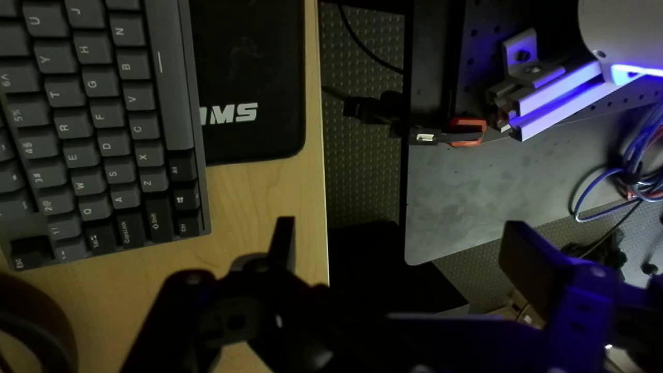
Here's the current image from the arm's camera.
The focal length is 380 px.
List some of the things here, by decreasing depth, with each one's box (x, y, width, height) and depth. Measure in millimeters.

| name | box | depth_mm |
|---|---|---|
| blue cable bundle | [573, 104, 90, 118] | 559 |
| white cylindrical device | [578, 0, 85, 85] | 301 |
| black mouse pad | [190, 0, 115, 165] | 270 |
| black computer keyboard | [0, 0, 210, 270] | 239 |

